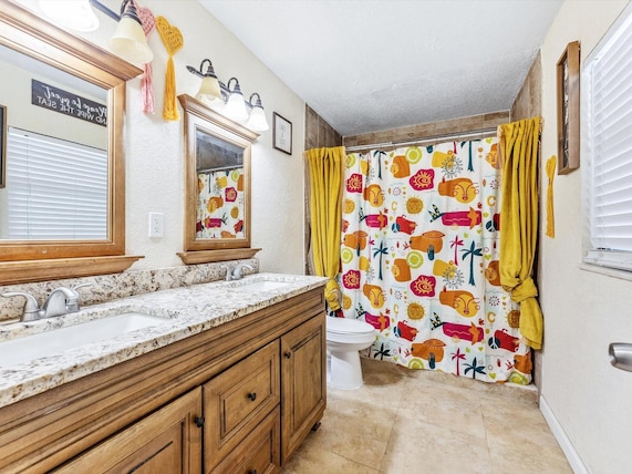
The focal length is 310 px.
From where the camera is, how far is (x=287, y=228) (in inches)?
93.3

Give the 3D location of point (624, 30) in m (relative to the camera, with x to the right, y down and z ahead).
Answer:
(1.07, -0.72, 1.12)

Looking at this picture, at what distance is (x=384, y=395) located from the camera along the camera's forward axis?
208 centimetres

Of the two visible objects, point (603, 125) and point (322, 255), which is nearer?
point (603, 125)

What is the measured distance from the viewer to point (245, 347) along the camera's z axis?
41.8 inches

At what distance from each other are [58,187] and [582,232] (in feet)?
6.82

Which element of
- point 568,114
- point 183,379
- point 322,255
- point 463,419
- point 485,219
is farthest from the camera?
point 322,255

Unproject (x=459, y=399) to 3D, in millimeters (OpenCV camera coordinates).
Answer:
(946, 1075, 2069)

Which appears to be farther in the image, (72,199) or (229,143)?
(229,143)

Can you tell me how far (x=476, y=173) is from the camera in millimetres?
2203

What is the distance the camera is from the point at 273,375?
48.4 inches

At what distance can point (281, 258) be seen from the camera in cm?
230

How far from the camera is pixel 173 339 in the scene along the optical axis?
76cm

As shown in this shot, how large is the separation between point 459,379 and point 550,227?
3.91 ft

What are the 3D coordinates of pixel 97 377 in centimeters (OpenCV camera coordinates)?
(-45, 29, 61)

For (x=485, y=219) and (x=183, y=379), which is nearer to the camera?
(x=183, y=379)

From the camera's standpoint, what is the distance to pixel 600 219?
4.20 feet

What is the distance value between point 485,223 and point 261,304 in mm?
1773

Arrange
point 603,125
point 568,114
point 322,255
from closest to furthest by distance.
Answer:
point 603,125 → point 568,114 → point 322,255

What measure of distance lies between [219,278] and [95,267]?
671 millimetres

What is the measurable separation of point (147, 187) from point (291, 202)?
1.24 meters

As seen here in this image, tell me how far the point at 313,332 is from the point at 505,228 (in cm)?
148

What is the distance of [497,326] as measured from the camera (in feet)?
7.05
